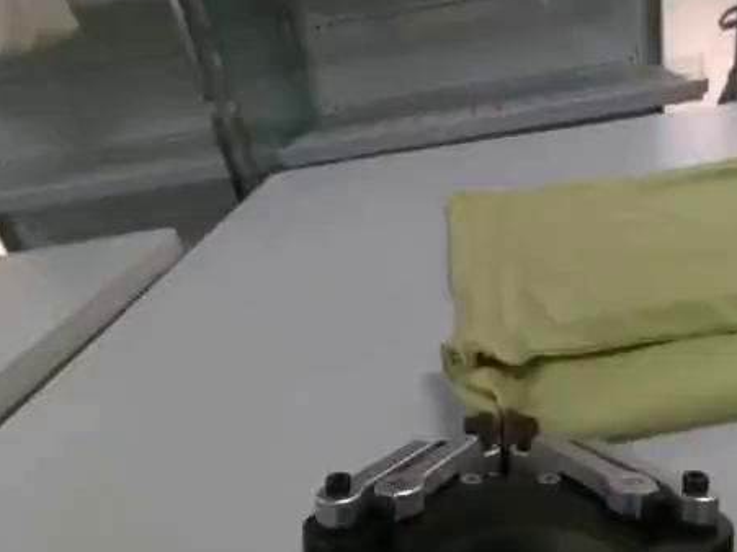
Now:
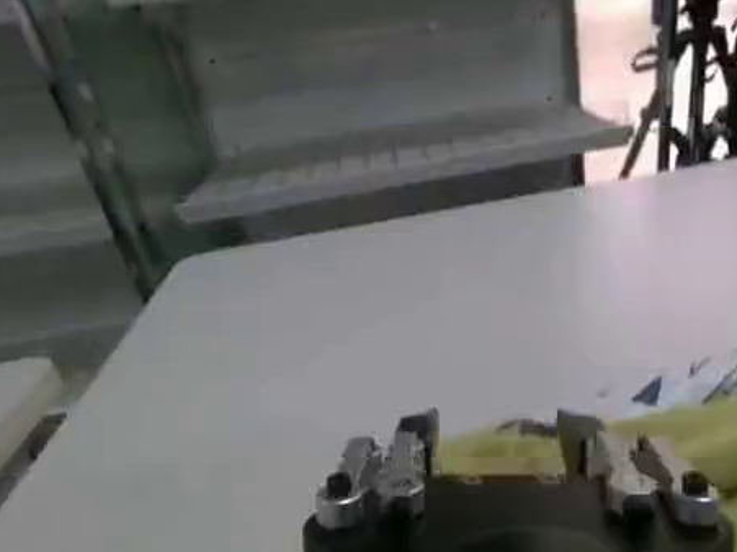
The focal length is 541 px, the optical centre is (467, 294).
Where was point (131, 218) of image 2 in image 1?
[245, 162]
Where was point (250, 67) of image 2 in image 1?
[351, 32]
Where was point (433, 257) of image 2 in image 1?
[476, 169]
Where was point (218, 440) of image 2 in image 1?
[284, 272]
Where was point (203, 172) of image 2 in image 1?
[306, 125]
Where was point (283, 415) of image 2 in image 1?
[333, 260]
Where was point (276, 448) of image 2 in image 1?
[324, 276]
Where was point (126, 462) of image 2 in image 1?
[222, 283]
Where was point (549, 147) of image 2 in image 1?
[628, 99]
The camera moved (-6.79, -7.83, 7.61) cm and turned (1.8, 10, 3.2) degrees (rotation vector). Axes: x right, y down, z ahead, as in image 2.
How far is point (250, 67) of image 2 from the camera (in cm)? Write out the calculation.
In image 1: (351, 32)
Lens distortion: small
Corrected for the turn = (351, 32) rotated by (-1.8, -10, -3.2) degrees = (235, 48)
Disparity in y = 48 − 67 = -19 px
Pixels from centre = 48 − 294 = -246 px
Depth = (focal length × move down − pixels from centre × move ahead) ÷ disparity = (541 × (-7.83) − (-246) × 7.61) ÷ (-19) = (-4236.03 − (-1872.06)) ÷ (-19) = -2363.97 ÷ (-19) = 124.4 cm
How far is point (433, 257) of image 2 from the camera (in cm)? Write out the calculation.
In image 1: (476, 169)
Lens distortion: small
Corrected for the turn = (476, 169) rotated by (-1.8, -10, -3.2) degrees = (375, 188)
Disparity in y = 188 − 257 = -69 px
Pixels from centre = 188 − 294 = -106 px
Depth = (focal length × move down − pixels from centre × move ahead) ÷ disparity = (541 × (-7.83) − (-106) × 7.61) ÷ (-69) = (-4236.03 − (-806.66)) ÷ (-69) = -3429.37 ÷ (-69) = 49.7 cm
